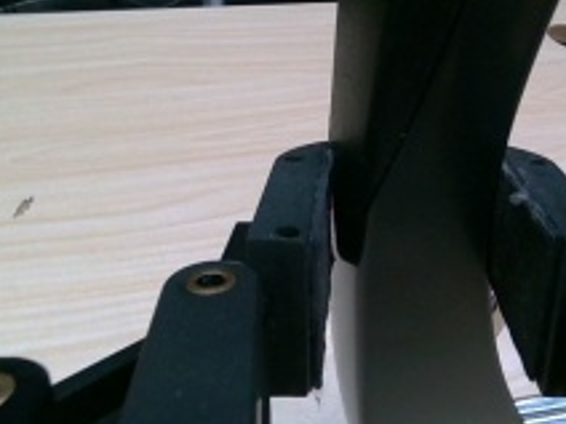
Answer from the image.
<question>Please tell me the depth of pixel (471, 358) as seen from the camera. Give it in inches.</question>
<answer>Roughly 4.2 in</answer>
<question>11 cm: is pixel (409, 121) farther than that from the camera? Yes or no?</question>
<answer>No</answer>
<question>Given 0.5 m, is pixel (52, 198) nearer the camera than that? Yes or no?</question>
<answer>Yes</answer>
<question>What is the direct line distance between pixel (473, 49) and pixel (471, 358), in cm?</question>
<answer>Roughly 6.1 cm</answer>
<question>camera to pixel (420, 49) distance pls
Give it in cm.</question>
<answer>Roughly 7.5 cm</answer>
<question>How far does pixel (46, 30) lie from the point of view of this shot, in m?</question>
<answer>Roughly 0.459 m</answer>
